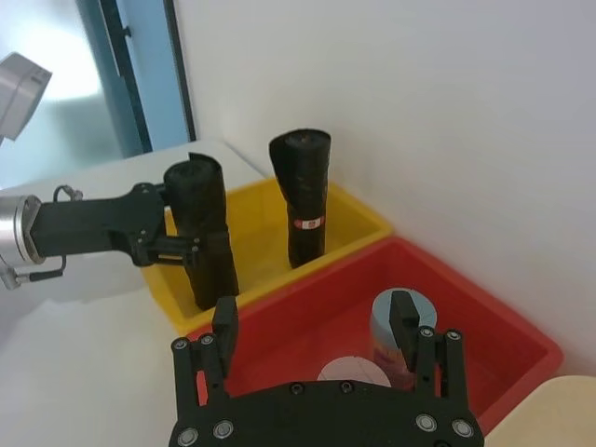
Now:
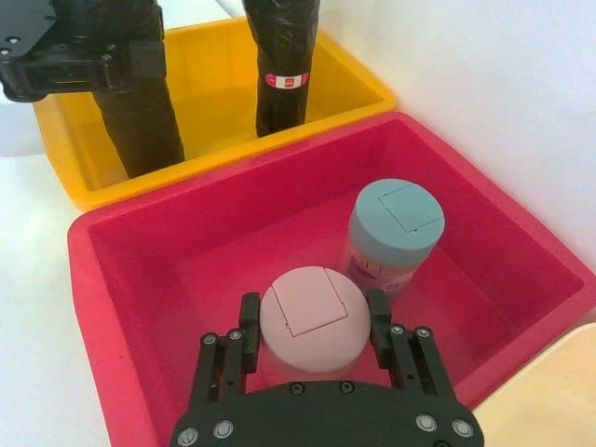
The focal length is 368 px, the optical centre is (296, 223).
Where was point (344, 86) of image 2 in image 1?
[350, 219]
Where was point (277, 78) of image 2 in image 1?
[303, 222]
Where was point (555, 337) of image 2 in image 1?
[530, 393]
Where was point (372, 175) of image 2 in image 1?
[381, 286]
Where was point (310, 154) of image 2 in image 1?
[334, 275]
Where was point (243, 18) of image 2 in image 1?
[272, 178]
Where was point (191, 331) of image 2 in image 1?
hidden
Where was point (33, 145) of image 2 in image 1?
[119, 286]
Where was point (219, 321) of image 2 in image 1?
hidden
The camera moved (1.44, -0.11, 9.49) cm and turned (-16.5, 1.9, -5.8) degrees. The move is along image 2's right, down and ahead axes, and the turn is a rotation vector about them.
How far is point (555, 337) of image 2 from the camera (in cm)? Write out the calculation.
In image 1: (530, 393)
Lens distortion: small
Corrected for the turn = (530, 393) rotated by (16.5, -1.9, 5.8) degrees = (482, 294)
Disparity in x = 482 - 555 = -73 px
Pixels from centre = 482 - 296 = 186 px
Depth = (focal length * move right - pixels from centre * move ahead) / disparity = (368 * 1.44 - 186 * 9.49) / (-73) = (529.92 - 1765.14) / (-73) = -1235.22 / (-73) = 16.9 cm
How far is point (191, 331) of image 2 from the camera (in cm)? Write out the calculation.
In image 1: hidden, so can't triangulate
Estimated depth ~ 23.4 cm
